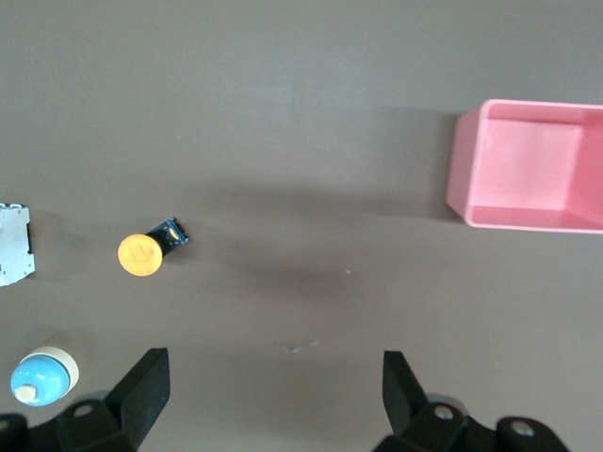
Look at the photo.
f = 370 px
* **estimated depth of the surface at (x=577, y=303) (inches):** 16.3
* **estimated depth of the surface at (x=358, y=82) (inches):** 14.2
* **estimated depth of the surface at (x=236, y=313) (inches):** 16.4
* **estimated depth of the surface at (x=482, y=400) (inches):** 17.5
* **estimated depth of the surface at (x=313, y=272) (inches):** 16.0
